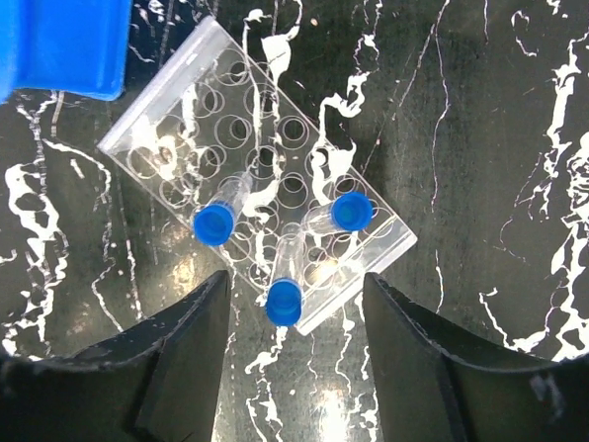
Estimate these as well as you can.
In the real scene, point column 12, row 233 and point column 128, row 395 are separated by 0.213m, point to point.
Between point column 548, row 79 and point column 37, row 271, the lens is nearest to point column 548, row 79.
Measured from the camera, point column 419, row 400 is 0.079m away.
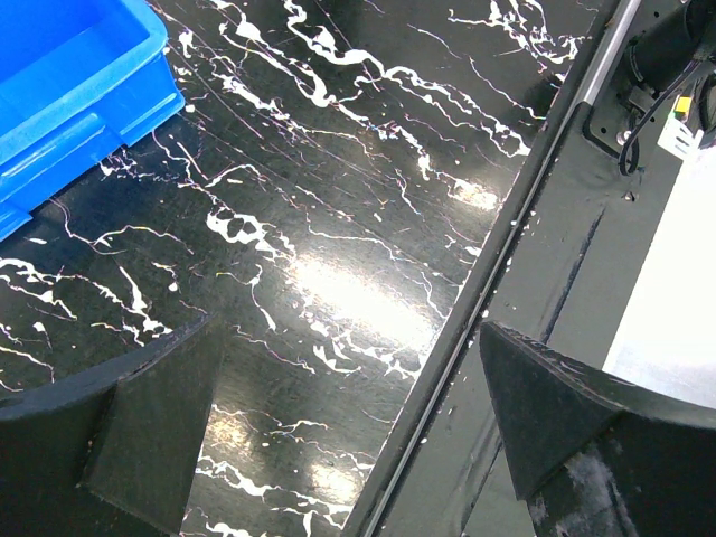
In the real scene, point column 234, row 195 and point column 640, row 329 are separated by 0.370m, point to point.
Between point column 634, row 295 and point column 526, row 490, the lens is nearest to point column 526, row 490.
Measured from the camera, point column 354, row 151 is 0.354m away.
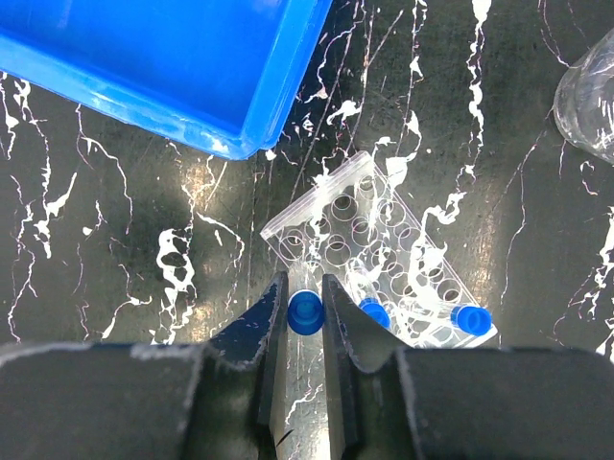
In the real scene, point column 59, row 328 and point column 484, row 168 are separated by 0.313m, point to point.
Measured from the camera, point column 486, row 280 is 0.249m away.
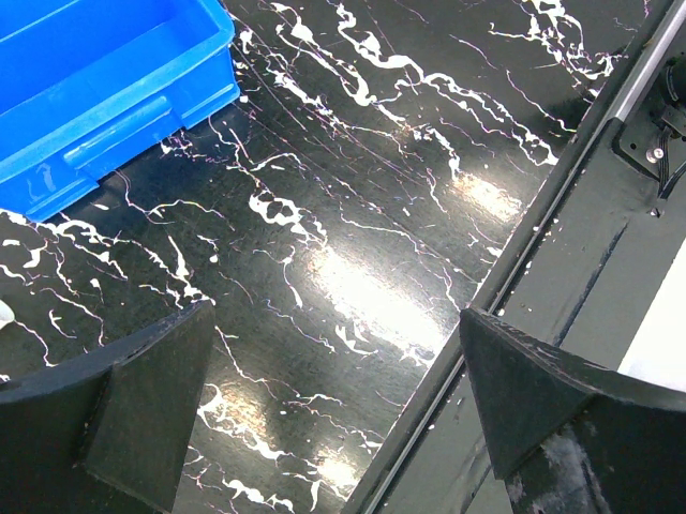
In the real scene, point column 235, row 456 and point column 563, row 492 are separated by 0.289m, point to point.
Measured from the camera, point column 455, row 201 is 0.366m away.
